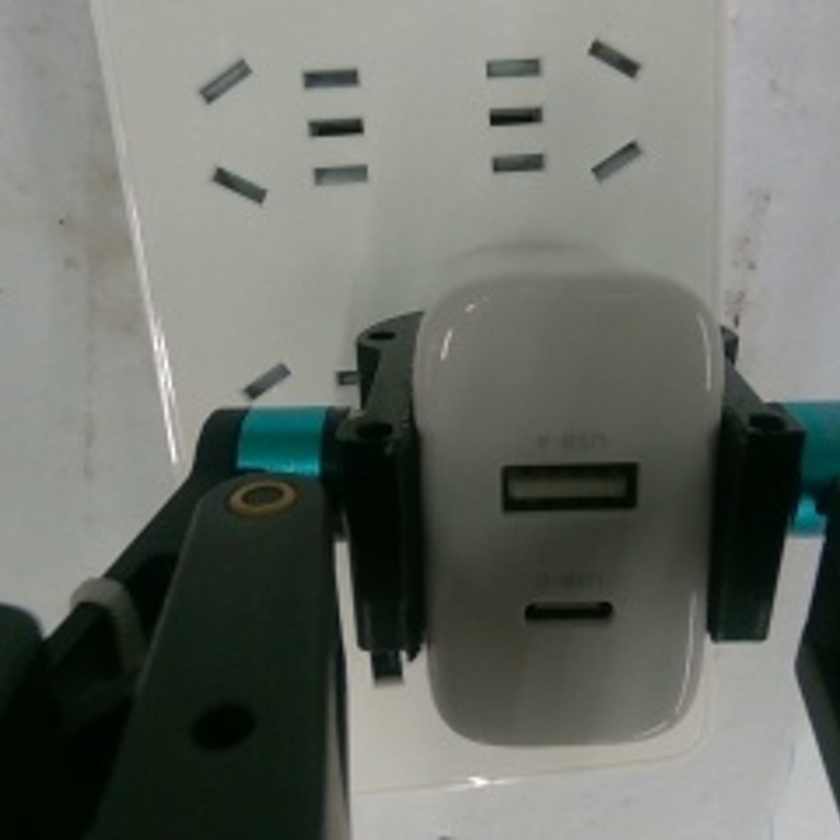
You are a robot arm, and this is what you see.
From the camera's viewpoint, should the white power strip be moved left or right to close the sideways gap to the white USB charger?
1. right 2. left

1

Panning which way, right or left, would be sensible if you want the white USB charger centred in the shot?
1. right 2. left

1

